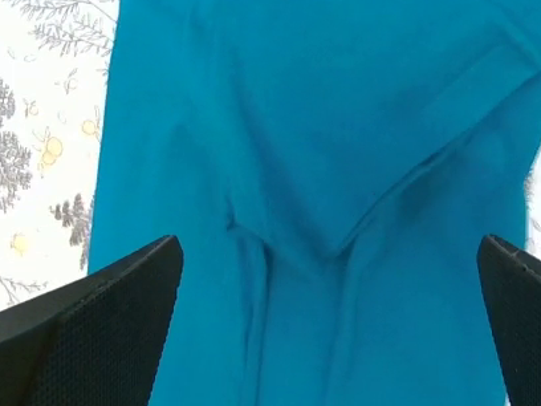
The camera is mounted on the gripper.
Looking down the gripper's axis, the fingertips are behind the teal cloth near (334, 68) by 133 mm.
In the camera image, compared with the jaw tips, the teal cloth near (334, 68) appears higher.
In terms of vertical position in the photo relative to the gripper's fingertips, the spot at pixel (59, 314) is further down.
